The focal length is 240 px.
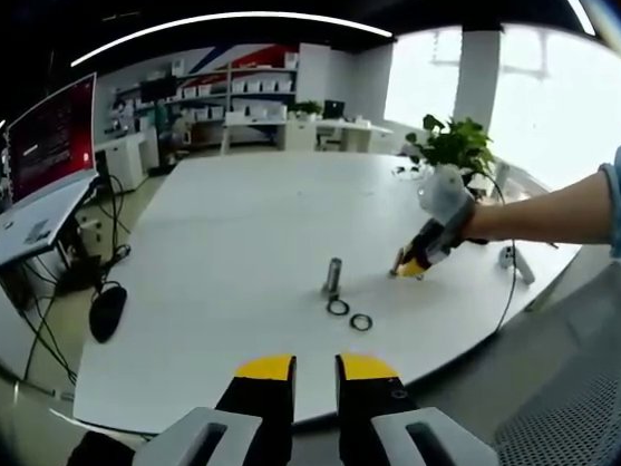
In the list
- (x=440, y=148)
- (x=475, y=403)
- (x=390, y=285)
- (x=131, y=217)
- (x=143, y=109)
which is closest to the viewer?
(x=475, y=403)

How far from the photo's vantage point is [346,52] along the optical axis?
473.9cm

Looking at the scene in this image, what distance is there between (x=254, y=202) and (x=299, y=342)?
1.488ft

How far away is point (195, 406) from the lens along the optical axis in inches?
7.62

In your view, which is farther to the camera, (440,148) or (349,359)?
(440,148)

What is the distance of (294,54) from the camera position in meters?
4.474

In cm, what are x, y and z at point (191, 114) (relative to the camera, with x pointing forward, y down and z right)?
(456.8, -286.0, -279.8)

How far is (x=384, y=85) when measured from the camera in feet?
13.061

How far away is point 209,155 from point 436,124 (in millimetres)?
4309

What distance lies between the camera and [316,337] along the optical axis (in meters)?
0.302

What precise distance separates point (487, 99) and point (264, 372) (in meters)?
3.119

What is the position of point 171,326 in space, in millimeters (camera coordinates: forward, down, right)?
(287, 134, -208)

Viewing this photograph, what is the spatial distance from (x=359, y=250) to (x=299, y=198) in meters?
0.277

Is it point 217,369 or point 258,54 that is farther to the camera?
point 258,54

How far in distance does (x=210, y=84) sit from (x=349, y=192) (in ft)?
18.449

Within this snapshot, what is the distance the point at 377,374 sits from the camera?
8.4 cm

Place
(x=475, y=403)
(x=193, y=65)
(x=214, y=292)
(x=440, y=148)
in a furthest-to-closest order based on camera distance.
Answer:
(x=193, y=65) > (x=440, y=148) > (x=214, y=292) > (x=475, y=403)

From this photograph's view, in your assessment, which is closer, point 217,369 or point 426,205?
point 217,369

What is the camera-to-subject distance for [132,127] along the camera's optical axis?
3.711 metres

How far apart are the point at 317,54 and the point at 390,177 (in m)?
5.577

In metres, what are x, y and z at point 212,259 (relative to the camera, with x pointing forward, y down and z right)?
(0.428, 0.049, -0.190)

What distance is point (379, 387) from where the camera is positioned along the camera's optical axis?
0.075 metres

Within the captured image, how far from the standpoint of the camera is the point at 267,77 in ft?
15.367
